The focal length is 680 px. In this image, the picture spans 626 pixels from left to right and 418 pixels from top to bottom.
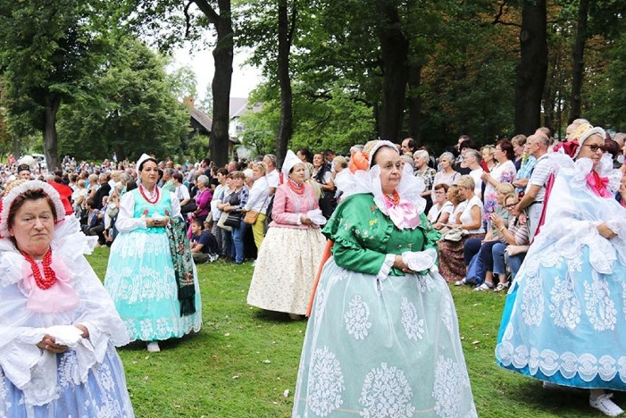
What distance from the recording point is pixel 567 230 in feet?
17.7

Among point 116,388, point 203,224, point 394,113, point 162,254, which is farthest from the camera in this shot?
point 394,113

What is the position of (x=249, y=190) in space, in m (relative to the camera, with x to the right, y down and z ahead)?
(-1.30, -0.37, 14.02)

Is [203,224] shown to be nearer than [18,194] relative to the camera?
No

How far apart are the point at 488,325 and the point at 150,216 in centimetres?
417

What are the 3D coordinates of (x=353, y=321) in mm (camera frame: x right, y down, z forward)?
(256, 715, 4348)

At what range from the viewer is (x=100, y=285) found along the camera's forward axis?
3.70 meters

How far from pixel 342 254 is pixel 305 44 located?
18.9 m

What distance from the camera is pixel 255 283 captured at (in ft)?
30.2

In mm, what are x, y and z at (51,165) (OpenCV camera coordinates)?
(-11731, -1939, 30864)

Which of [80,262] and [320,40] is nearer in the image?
[80,262]

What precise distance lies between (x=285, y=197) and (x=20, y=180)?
5.33m

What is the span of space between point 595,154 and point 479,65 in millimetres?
21627

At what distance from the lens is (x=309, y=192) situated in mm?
9140

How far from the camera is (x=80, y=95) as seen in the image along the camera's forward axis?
1241 inches

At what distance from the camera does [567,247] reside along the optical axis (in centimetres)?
539

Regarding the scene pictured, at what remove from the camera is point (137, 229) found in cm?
759

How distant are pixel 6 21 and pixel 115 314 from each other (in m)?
22.2

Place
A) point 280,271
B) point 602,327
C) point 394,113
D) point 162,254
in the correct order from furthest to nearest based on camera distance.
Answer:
point 394,113 → point 280,271 → point 162,254 → point 602,327

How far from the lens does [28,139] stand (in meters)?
66.6

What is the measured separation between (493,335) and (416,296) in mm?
3747

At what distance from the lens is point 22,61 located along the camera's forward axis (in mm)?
25246

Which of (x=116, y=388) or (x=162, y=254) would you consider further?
(x=162, y=254)
